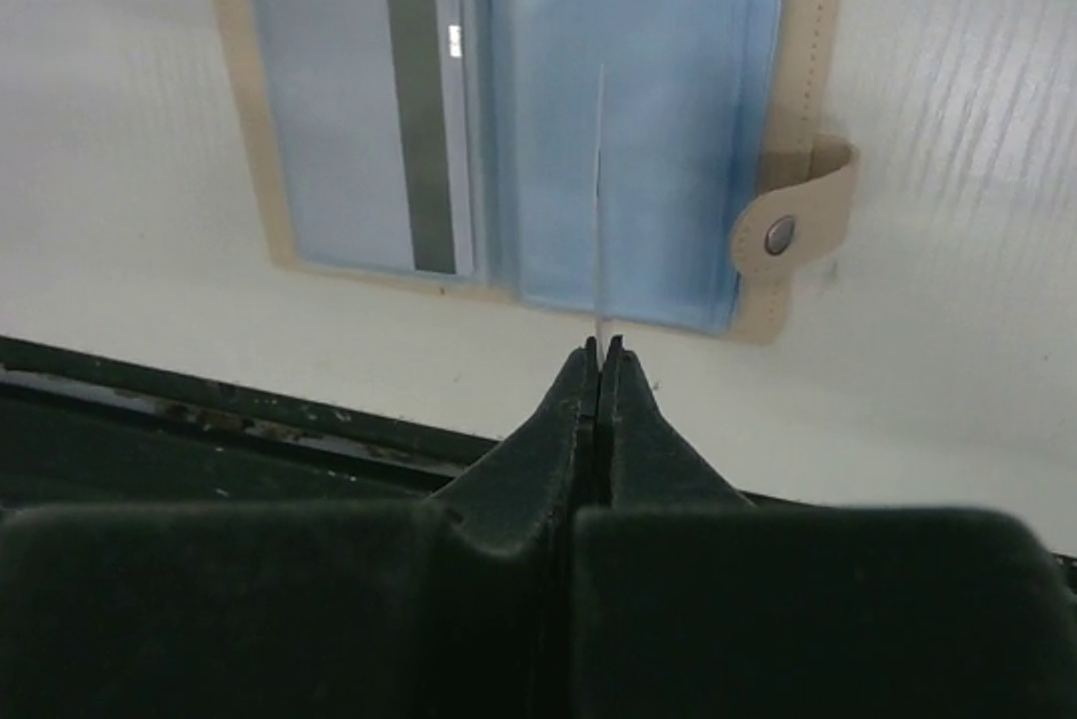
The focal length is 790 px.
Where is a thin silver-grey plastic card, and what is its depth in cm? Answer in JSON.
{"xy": [359, 23], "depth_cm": 19.9}
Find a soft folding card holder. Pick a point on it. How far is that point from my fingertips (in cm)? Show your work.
Where the fingertips would meet: pixel (605, 366), depth ≈ 14.9 cm
Soft folding card holder: pixel (425, 69), depth ≈ 20.2 cm
Forward = object depth - fingertip depth = 20.2 - 14.9 = 5.3 cm
Right of the fingertips ≈ -4.9 cm
Down from the fingertips ≈ -6.9 cm
Distance = √(forward² + right² + down²) = √(5.3² + (-4.9)² + (-6.9)²) = 10.0 cm
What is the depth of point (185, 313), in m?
0.270
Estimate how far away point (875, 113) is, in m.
0.193
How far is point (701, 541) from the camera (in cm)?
3.3
